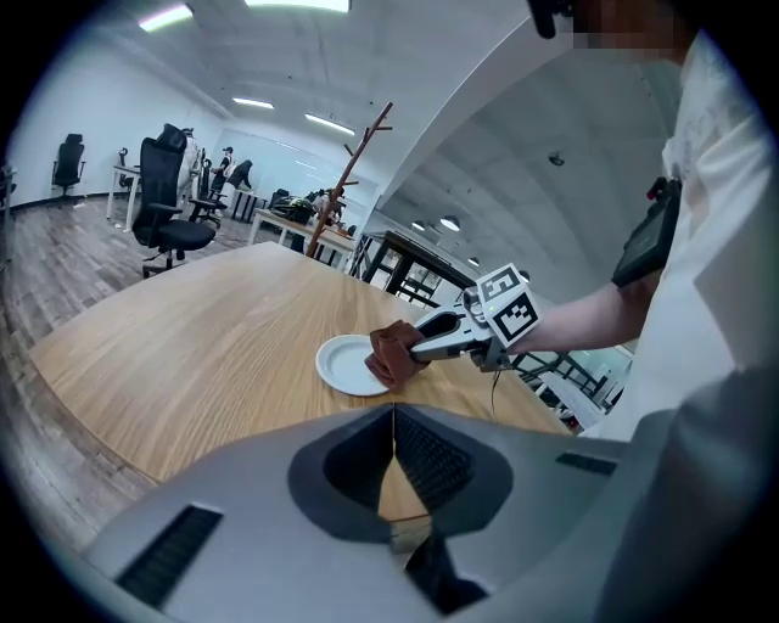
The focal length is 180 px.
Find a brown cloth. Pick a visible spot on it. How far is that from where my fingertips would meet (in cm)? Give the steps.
Where the fingertips would meet: at (402, 395), depth ≈ 11.0 cm
Brown cloth: at (391, 361), depth ≈ 24.2 cm
Forward = object depth − fingertip depth = 24.2 − 11.0 = 13.2 cm
Right of the fingertips ≈ -0.7 cm
Down from the fingertips ≈ 1.5 cm
Total distance = √(forward² + right² + down²) = √(13.2² + (-0.7)² + 1.5²) = 13.3 cm
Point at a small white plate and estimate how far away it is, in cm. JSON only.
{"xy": [342, 369], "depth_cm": 26.1}
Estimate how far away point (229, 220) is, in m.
3.458
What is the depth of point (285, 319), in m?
0.297
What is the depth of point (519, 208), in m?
3.648
